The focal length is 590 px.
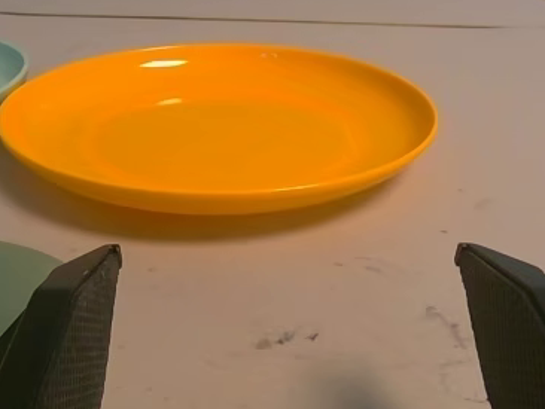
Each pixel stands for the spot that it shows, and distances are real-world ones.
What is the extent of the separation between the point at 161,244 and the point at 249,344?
6.0cm

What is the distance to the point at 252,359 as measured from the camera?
16.9 cm

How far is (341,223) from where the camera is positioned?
232 millimetres

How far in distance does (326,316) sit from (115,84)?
0.197 meters

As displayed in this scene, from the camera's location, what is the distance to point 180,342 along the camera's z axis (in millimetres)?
173

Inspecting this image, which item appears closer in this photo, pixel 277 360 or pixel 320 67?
pixel 277 360

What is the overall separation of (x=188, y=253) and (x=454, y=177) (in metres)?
0.129

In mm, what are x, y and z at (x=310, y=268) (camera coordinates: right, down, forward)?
(13, 23, 208)

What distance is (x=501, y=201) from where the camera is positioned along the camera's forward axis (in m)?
0.252

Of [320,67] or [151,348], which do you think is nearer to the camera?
[151,348]

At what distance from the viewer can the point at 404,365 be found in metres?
0.169

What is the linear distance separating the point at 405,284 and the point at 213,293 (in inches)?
2.56

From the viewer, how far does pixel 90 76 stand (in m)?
0.311

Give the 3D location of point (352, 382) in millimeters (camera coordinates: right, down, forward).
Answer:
(22, 50, 163)

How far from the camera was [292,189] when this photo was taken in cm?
20.9

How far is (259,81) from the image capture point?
1.102ft

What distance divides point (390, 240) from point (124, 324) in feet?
0.342

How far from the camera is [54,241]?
8.45 inches

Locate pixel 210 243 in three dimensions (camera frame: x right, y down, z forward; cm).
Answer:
(-2.3, 1.5, 21.8)

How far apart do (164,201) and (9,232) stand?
6.5 centimetres
